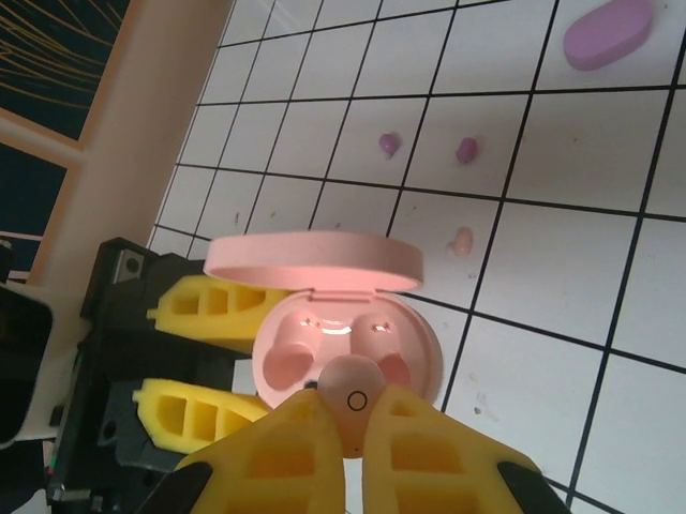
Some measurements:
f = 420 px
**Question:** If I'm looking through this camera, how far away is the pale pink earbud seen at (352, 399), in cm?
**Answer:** 8.6 cm

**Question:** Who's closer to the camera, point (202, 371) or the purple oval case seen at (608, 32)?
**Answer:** point (202, 371)

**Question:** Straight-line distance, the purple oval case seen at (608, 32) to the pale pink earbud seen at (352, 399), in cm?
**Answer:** 37.1 cm

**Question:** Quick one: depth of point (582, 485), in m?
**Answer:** 0.283 m

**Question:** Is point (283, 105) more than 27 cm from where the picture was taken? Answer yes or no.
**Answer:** yes

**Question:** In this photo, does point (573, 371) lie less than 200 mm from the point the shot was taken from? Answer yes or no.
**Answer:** no

